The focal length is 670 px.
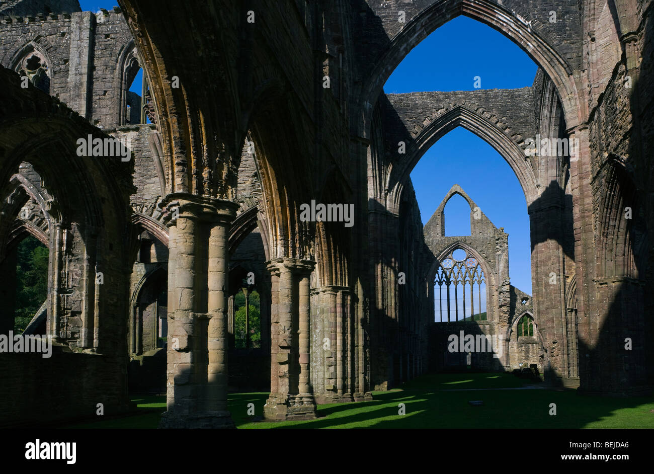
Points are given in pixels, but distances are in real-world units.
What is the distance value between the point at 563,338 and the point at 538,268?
96.2 inches

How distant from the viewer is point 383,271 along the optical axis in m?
22.1

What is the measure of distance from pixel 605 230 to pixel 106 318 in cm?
1049

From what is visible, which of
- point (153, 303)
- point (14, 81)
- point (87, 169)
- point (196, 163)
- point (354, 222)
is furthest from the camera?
point (153, 303)

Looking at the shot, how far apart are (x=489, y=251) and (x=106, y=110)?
2544cm

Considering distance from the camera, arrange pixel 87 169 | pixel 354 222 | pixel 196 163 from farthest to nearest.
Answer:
1. pixel 354 222
2. pixel 87 169
3. pixel 196 163

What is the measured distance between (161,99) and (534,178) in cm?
1796

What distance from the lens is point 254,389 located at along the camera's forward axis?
20.4m

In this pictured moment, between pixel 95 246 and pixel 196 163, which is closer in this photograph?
pixel 196 163

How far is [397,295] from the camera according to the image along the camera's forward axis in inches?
917

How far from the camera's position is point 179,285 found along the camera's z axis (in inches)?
261

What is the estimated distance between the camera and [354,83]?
17.2 metres

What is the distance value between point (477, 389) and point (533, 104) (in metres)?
10.2

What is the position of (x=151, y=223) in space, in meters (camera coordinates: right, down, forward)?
(-4.95, -0.38, 18.81)

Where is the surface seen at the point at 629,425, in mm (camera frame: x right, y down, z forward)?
(3880, 2420, 8562)

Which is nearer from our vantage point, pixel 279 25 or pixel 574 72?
pixel 279 25

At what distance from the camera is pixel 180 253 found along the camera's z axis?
668 centimetres

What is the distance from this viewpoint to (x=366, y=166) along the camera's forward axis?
53.1ft

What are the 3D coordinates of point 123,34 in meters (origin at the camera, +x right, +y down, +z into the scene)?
(-6.52, -6.49, 21.38)

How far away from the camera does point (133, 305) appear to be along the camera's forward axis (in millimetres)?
20828

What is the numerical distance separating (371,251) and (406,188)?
6.58 m

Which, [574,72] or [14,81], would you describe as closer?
[14,81]

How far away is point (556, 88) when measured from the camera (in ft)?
56.3
